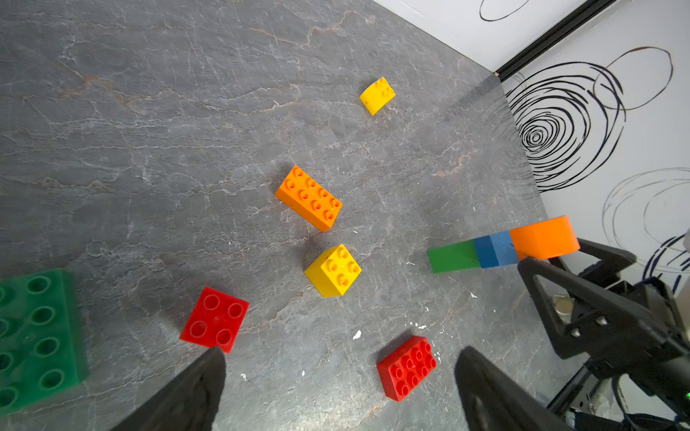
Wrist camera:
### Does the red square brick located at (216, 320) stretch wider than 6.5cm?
no

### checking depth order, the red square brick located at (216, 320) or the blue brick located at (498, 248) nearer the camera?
That would be the red square brick.

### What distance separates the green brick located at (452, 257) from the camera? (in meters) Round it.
Looks like 0.30m.

